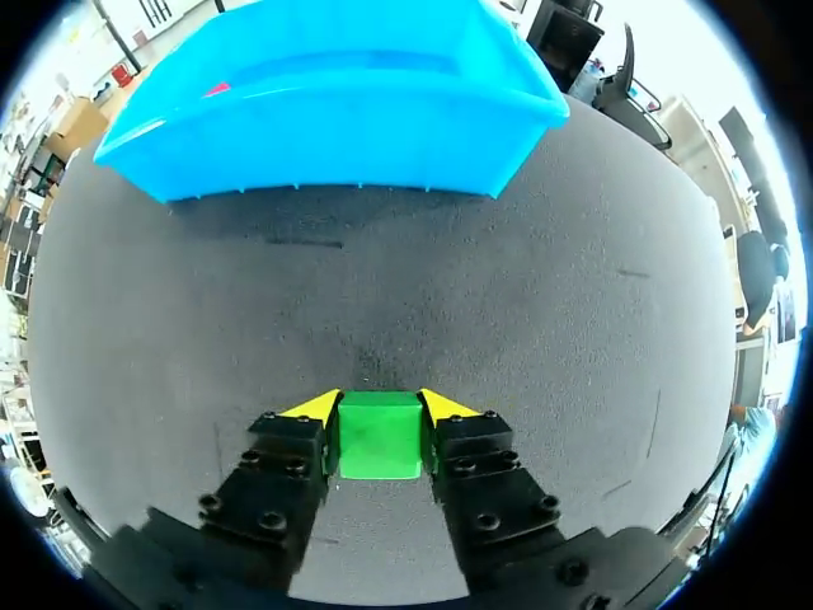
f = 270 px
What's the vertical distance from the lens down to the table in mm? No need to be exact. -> 114
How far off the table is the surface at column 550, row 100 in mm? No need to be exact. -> 69
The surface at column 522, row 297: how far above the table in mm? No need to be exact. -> 0
